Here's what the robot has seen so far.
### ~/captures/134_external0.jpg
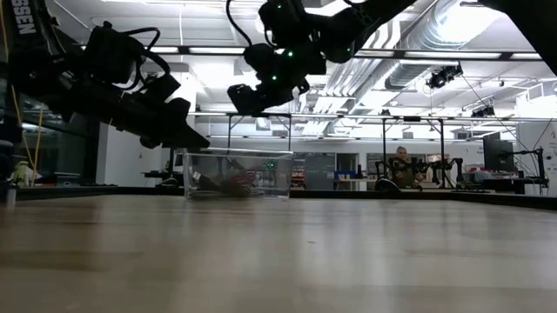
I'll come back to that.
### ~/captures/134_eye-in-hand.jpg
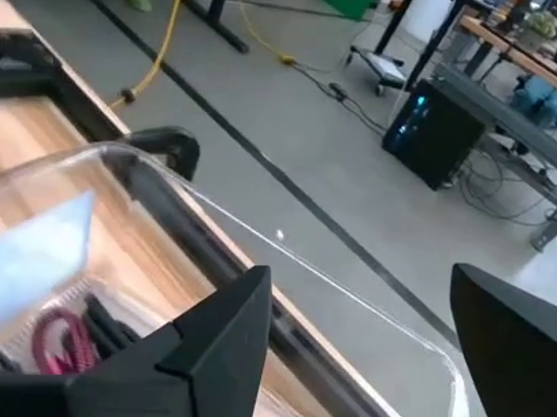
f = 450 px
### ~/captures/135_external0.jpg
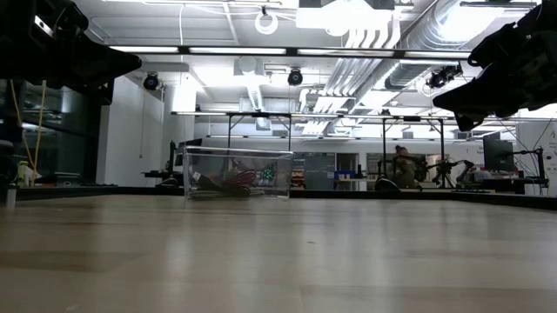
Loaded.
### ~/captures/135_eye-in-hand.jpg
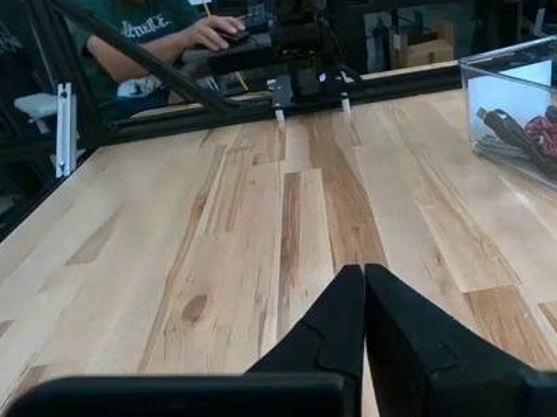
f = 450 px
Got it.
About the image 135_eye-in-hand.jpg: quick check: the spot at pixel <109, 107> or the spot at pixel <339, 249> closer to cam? The spot at pixel <339, 249>
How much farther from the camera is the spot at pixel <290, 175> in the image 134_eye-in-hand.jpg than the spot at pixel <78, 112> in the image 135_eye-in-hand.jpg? 4.2 ft
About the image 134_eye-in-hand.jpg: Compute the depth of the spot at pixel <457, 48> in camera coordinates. 8.8 ft
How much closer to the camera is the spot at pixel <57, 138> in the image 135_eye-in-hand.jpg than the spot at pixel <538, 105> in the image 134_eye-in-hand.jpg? 6.2 ft
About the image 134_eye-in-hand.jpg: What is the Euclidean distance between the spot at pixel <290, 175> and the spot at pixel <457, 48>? 5.0 ft
